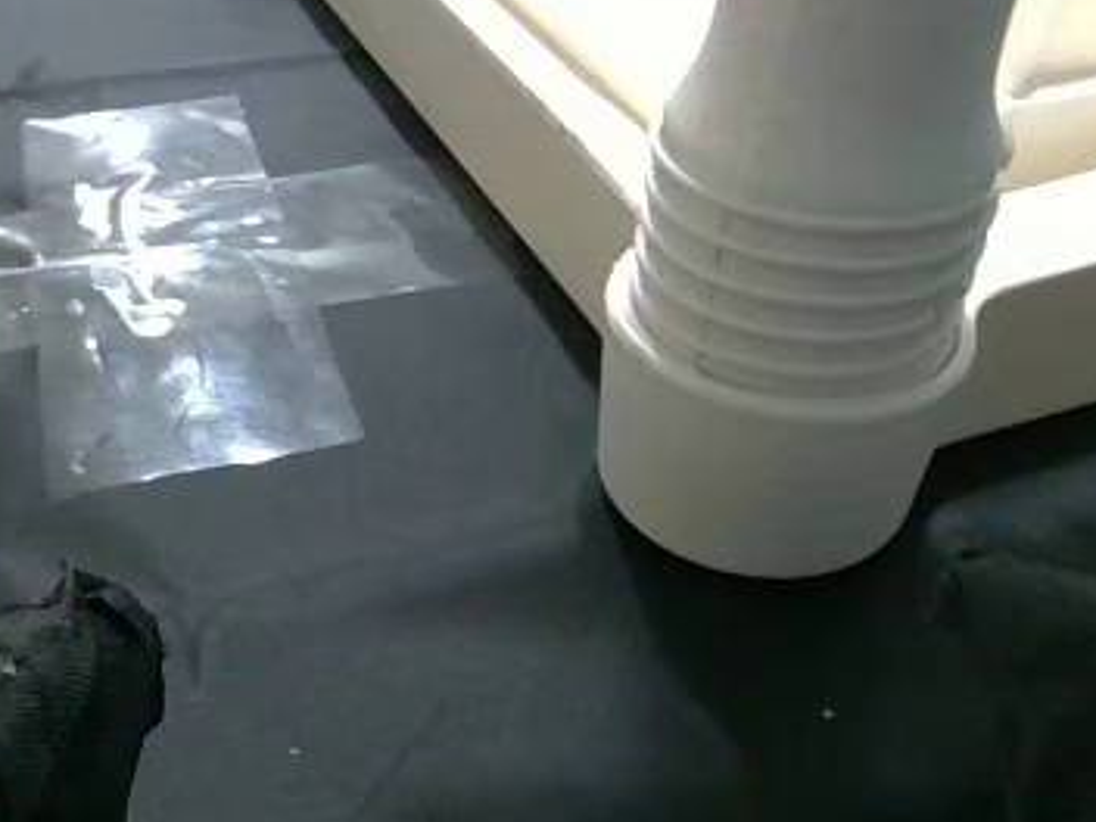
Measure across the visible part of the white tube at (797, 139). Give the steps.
Physical size ≈ 4.2 cm
Edge pixels: (663, 113), (993, 178)
Size in pixels = sqrt((993 - 663)^2 + (178 - 113)^2) = 336 px
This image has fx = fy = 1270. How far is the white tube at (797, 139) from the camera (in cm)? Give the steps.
Depth = focal length * physical size / size in pixels = 1270 * 4.2 / 336 = 15.9 cm
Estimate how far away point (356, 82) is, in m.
0.336
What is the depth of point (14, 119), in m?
0.316
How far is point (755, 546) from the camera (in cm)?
19.1
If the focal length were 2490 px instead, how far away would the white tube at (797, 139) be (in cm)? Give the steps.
Depth = focal length * physical size / size in pixels = 2490 * 4.2 / 336 = 31.1 cm
